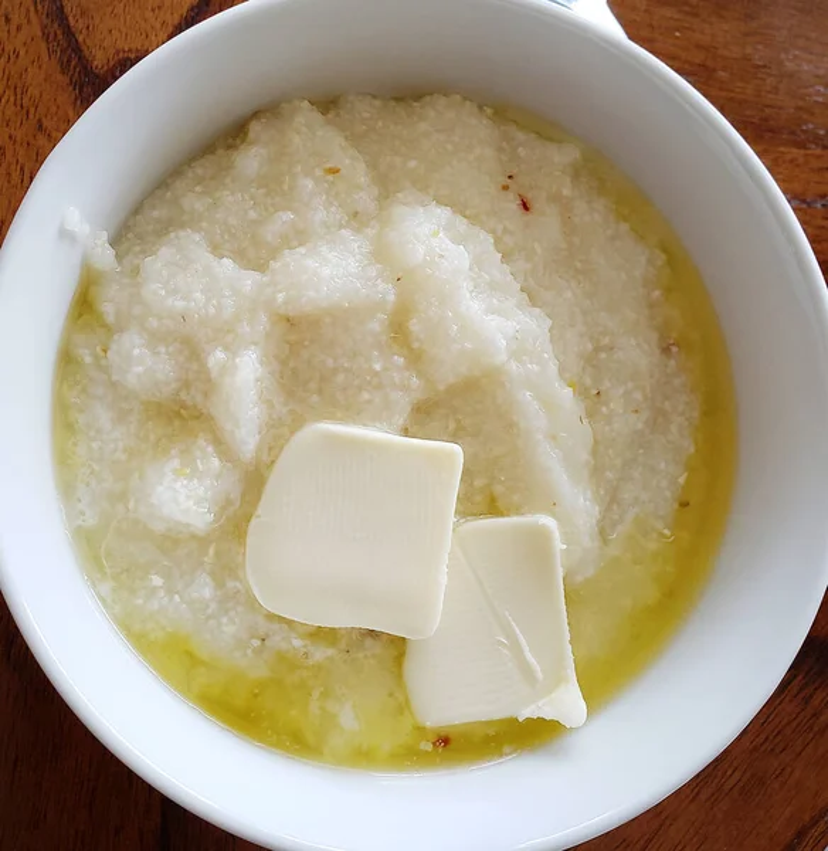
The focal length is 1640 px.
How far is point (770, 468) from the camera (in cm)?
27.2
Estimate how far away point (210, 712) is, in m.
0.270
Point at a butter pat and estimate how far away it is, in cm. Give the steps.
Pixel: (356, 531)
Edges: (271, 610), (450, 443)
Size in pixels = sqrt((450 - 271)^2 + (610 - 443)^2) = 245 px
Real size: about 3.9 cm
Distance from the camera = focal length * real size / size in pixels = 1640 * 3.9 / 245 = 26.1 cm
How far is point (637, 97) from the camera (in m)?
0.262
